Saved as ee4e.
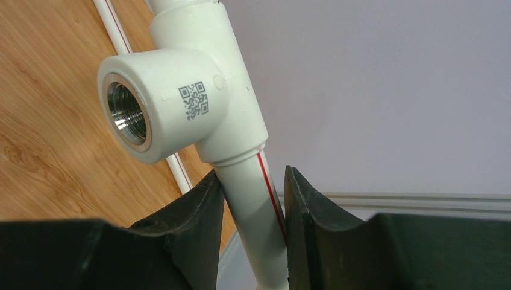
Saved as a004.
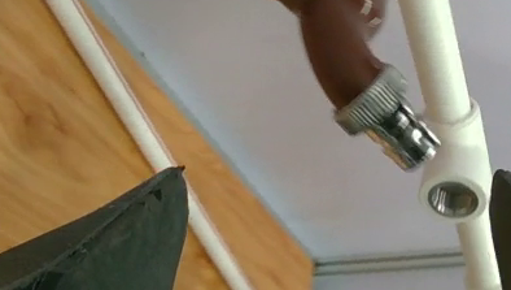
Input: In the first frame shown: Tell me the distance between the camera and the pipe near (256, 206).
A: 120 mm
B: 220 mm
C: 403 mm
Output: A
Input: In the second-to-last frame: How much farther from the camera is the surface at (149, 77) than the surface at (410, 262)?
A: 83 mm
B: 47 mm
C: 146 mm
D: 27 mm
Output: B
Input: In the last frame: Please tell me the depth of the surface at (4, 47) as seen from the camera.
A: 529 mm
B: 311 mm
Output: A
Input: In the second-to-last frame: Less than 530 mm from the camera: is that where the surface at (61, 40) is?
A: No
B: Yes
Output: B
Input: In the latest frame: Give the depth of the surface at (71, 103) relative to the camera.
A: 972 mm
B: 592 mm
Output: B
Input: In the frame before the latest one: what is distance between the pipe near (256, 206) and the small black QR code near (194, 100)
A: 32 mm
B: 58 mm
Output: B
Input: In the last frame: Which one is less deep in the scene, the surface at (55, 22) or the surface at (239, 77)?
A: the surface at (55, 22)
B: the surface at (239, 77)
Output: A
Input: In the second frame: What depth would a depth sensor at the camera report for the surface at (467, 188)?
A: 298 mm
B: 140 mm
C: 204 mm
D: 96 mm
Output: A
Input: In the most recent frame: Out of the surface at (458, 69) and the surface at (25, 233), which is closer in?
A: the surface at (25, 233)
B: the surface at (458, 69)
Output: B
